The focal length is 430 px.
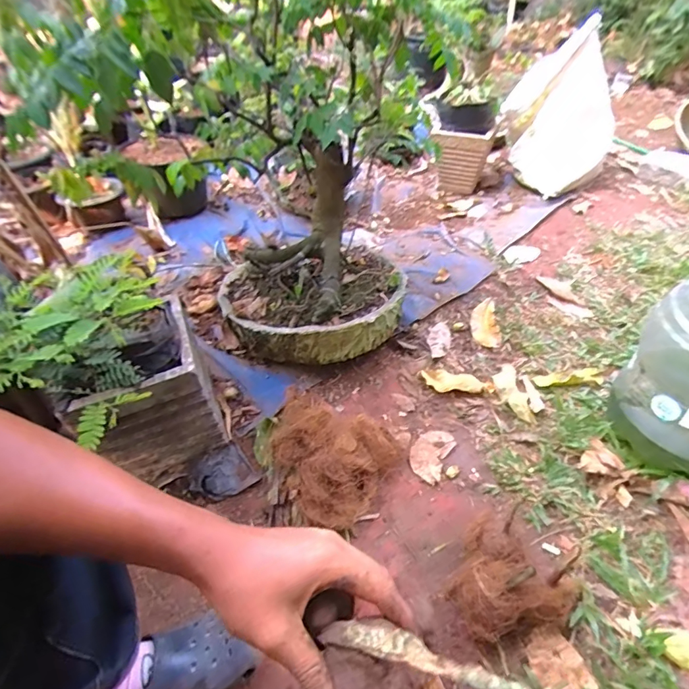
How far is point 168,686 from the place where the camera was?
21.60 inches

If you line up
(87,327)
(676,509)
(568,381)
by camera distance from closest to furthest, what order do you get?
(87,327)
(676,509)
(568,381)

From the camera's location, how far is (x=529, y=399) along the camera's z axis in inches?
36.43

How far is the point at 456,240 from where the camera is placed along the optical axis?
138.5 cm

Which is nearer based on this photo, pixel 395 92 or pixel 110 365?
pixel 110 365

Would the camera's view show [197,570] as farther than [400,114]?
No

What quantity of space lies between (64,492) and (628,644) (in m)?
0.77

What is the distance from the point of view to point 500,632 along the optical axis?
617mm

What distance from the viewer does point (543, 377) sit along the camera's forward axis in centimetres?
98.9

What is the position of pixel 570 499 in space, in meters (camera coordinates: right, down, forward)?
(0.409, 0.281, 0.777)

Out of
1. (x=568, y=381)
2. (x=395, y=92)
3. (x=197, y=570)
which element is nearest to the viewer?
(x=197, y=570)

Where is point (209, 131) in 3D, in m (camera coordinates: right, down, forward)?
(-0.312, -0.491, 0.989)

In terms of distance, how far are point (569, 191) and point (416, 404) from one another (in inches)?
45.80

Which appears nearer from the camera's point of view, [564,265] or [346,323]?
[346,323]

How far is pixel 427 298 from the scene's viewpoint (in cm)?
115.2

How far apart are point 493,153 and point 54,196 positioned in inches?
64.85

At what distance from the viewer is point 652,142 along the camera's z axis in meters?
1.95

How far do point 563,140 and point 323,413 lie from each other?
1486 mm

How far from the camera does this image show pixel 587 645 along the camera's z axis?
64.0cm

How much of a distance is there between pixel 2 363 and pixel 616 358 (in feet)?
3.78

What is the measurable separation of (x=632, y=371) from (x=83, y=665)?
935 mm

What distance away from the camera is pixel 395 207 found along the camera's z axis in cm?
160.6

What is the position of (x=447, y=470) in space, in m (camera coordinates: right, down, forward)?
(0.199, 0.244, 0.829)
